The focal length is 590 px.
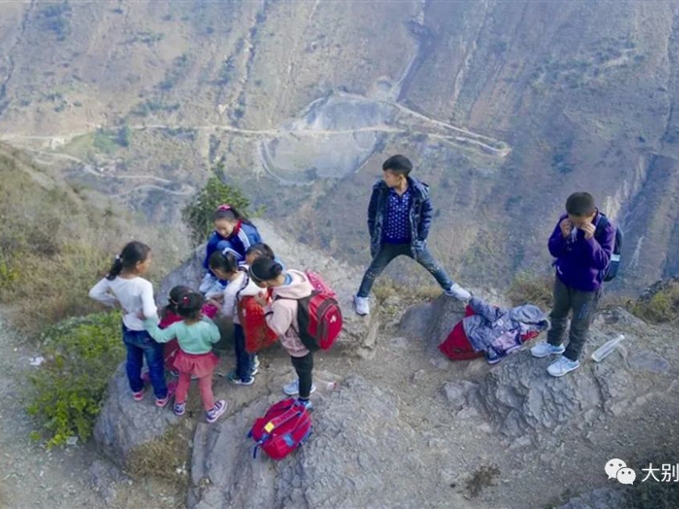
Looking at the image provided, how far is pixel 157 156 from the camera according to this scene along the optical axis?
54.0 metres

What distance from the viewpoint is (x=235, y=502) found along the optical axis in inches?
173

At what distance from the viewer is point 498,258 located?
39.0m

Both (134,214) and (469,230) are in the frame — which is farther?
(469,230)

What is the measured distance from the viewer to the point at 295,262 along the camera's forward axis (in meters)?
6.85

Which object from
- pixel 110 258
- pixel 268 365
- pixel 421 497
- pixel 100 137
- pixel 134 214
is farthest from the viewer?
pixel 100 137

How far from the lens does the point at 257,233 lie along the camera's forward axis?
198 inches

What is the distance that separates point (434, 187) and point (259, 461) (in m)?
44.0

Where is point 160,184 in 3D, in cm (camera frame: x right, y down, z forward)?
(-1509, -592, 5001)

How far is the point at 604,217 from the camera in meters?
4.14

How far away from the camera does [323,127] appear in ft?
198

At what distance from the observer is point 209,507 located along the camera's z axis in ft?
14.5

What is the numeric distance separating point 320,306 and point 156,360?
4.97 ft

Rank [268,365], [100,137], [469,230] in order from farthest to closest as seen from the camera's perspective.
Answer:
[100,137]
[469,230]
[268,365]

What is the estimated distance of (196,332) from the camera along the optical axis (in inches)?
175

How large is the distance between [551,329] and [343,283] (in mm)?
2349

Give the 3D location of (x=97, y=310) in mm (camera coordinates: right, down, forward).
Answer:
(-2767, 638, 6814)

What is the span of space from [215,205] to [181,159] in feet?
149

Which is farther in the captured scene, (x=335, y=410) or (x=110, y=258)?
(x=110, y=258)

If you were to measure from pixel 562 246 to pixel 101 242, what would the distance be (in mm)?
6614

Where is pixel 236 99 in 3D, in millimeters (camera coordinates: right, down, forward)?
(-10637, -16003, 60907)

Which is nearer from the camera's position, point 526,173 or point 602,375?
point 602,375

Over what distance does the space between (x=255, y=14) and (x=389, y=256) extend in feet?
229
